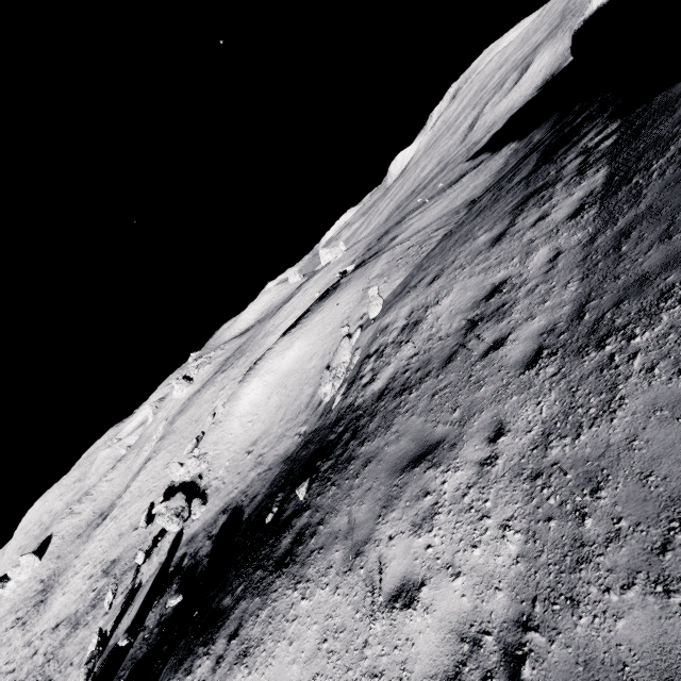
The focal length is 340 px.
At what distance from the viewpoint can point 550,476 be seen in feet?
12.1

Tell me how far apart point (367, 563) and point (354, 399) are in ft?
16.6

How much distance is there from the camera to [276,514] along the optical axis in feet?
27.8

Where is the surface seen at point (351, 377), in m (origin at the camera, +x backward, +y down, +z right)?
(-11.09, 1.20, 0.36)

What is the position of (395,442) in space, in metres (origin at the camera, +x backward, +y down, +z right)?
(-6.49, 1.94, 1.04)

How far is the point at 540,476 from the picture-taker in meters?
3.82

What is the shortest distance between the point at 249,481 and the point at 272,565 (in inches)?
303

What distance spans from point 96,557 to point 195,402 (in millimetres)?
17160

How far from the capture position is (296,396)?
1566 centimetres

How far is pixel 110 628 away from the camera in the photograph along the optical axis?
54.4 ft

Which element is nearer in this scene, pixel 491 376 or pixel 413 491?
pixel 413 491

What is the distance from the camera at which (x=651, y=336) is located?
145 inches

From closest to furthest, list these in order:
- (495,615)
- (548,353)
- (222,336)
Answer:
(495,615)
(548,353)
(222,336)

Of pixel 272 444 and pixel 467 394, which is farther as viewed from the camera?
pixel 272 444

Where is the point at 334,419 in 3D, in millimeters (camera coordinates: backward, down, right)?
(-10172, 2368, -175)

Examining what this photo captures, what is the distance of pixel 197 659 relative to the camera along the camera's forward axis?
6.42 meters

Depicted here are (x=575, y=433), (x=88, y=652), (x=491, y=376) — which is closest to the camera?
(x=575, y=433)

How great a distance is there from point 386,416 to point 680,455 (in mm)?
5115

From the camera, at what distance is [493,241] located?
927cm

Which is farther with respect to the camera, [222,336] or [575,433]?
[222,336]

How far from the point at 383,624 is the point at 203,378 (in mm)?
55673

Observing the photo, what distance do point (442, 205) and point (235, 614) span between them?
2207 cm

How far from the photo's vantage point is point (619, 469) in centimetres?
314
